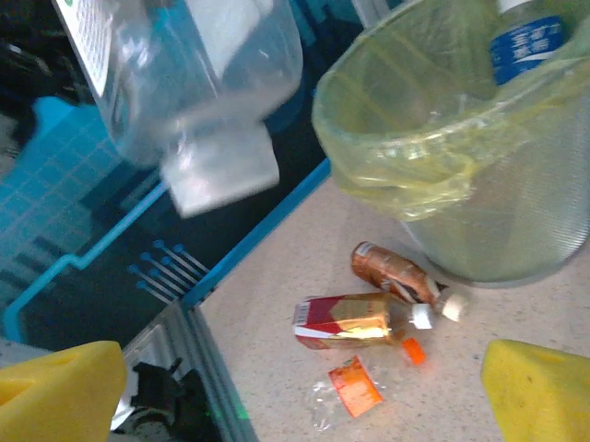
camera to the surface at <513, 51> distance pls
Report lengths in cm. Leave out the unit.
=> 34.7
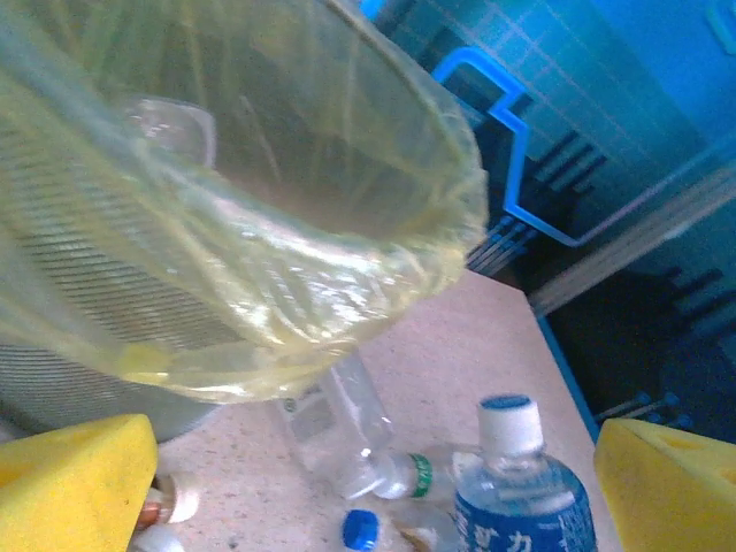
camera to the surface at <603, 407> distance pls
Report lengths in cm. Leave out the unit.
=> 82.2
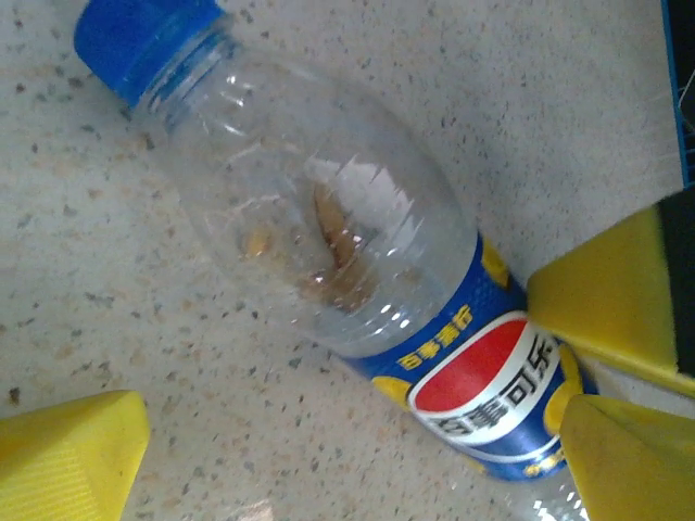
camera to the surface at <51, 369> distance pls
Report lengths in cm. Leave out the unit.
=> 9.6
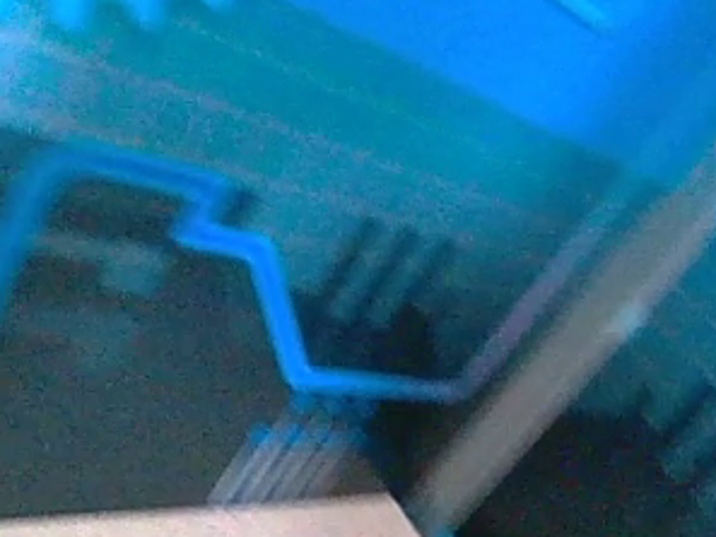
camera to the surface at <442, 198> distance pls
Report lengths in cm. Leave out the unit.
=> 67.6
